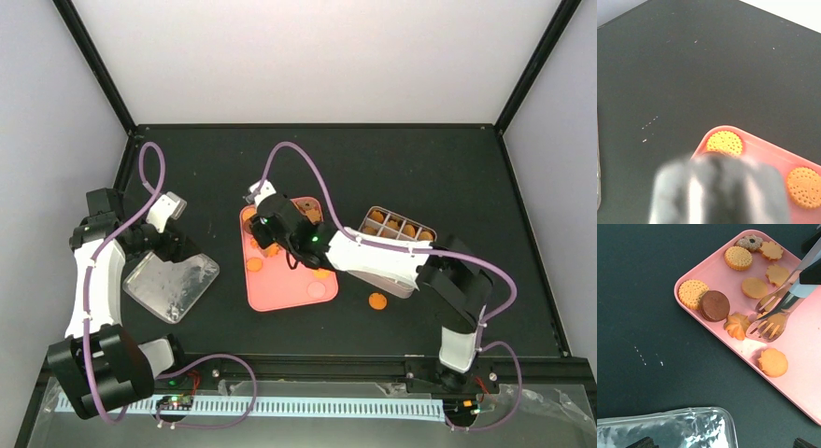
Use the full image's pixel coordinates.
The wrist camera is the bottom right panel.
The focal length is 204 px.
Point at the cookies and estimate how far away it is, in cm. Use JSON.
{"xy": [738, 257], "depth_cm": 33.8}
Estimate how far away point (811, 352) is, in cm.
30.6
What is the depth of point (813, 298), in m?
0.347
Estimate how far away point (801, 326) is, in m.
0.320
